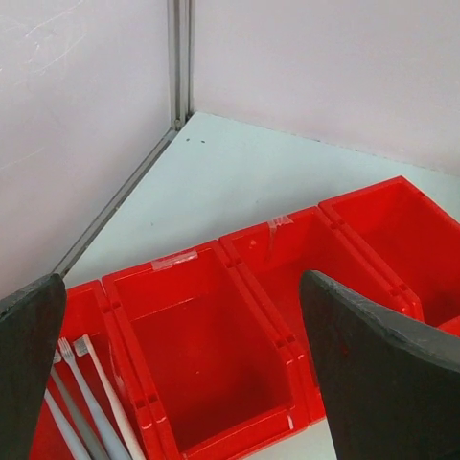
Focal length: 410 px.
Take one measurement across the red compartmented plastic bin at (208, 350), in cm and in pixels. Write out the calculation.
Actual span: about 11.6 cm
Edge pixels: (139, 379), (273, 329)
Span in pixels = sqrt((273 - 139)^2 + (379 - 329)^2) = 143 px
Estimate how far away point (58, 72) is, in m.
0.436
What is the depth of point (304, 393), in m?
0.334
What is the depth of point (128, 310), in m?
0.420
